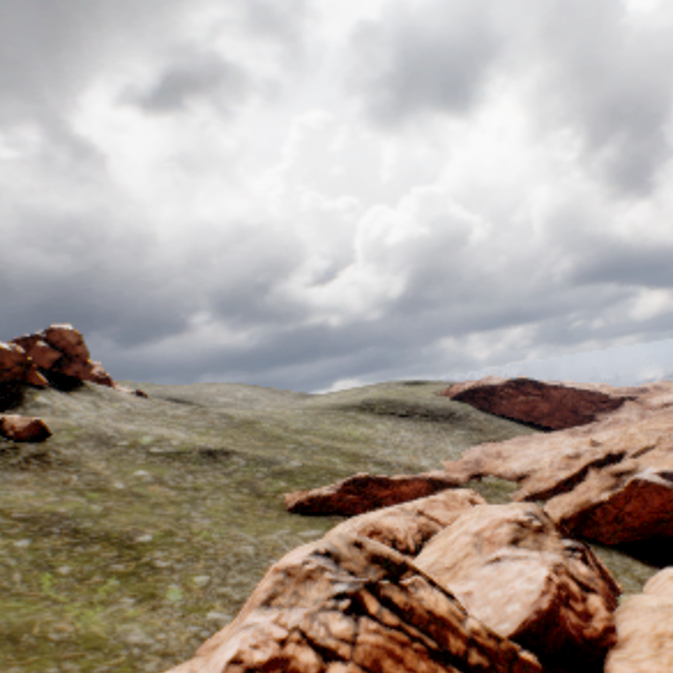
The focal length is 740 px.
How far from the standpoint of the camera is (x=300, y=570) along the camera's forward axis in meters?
34.2

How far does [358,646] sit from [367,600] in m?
2.57

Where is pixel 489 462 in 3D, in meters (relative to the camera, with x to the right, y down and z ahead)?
(16.67, 13.96, 76.78)

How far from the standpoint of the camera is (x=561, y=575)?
1568 inches

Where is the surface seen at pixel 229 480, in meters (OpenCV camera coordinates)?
(-9.05, 13.09, 64.89)

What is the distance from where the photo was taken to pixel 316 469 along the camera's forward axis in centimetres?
7022

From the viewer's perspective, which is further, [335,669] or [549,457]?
[549,457]

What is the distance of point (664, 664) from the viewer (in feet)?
111

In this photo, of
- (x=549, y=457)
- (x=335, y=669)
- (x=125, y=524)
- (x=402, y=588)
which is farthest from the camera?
(x=549, y=457)

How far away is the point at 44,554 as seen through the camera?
4646 centimetres

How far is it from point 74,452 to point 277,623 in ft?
132

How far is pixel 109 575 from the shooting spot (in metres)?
44.0

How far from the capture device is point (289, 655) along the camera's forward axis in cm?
2894

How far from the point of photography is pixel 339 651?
29.3 metres

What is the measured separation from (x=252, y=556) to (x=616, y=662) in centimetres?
2390

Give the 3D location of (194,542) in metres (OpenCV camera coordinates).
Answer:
(-9.26, 14.20, 49.60)

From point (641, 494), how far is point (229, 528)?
104 feet

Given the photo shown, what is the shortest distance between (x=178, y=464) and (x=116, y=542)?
18.4m

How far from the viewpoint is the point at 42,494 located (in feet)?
185

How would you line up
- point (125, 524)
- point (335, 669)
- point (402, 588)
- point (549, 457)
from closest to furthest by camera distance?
1. point (335, 669)
2. point (402, 588)
3. point (125, 524)
4. point (549, 457)

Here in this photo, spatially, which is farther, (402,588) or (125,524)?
(125,524)

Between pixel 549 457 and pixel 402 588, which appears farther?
pixel 549 457

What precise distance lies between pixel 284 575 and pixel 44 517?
24780 millimetres
